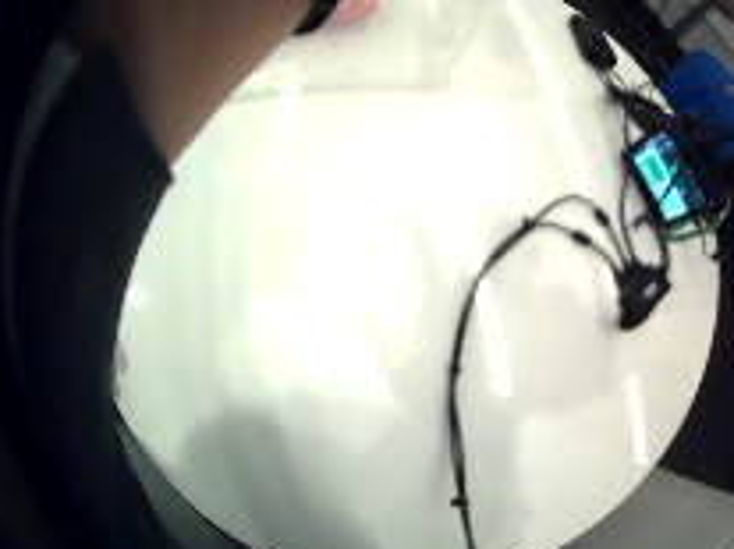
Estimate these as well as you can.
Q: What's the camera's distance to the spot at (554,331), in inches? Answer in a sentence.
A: The estimated depth of the spot at (554,331) from the camera is 9.2 in.
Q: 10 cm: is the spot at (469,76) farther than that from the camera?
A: yes
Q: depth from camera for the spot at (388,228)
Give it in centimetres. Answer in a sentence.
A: The distance between the lens and the spot at (388,228) is 25.9 cm.
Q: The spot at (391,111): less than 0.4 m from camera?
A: yes
